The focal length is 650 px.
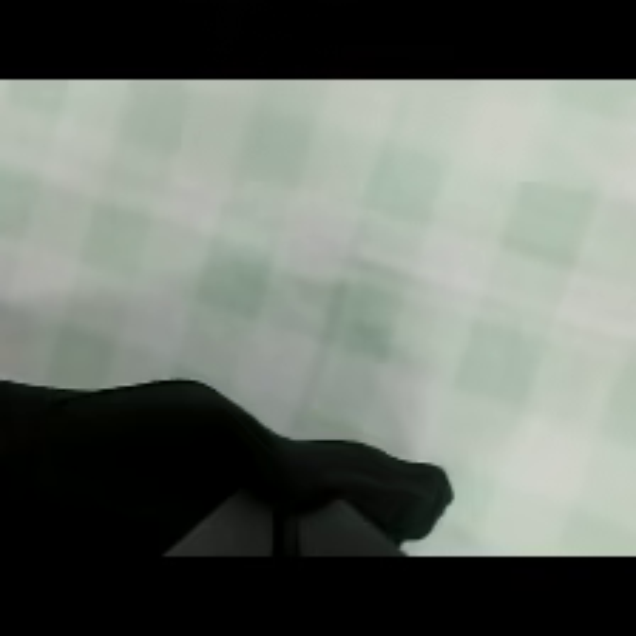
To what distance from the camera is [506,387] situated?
35.0 cm

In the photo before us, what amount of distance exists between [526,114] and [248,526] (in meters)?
0.29

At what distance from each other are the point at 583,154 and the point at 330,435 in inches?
7.85

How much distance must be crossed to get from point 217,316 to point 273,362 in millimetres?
43

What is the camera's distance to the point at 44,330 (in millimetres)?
399

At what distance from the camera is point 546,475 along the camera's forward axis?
0.35 meters

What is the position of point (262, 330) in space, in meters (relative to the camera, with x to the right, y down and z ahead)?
(-0.008, -0.013, 0.373)

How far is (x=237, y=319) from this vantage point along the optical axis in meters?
0.38

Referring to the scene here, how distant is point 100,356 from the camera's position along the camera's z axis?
15.49 inches

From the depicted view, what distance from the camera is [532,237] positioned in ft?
1.13

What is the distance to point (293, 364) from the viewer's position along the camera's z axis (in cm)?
37.1

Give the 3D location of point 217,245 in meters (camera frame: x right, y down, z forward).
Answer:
(-0.034, -0.063, 0.377)

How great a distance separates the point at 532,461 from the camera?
347 mm

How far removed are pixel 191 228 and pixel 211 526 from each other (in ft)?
0.87

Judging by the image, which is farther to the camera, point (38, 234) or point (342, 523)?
point (38, 234)

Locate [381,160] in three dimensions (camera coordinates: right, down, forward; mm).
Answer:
(59, -107, 360)

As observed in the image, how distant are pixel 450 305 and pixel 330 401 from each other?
84mm

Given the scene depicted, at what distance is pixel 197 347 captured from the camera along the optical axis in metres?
0.38

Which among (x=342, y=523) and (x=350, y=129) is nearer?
(x=342, y=523)

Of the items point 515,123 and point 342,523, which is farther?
point 515,123

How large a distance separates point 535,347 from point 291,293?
0.14 m
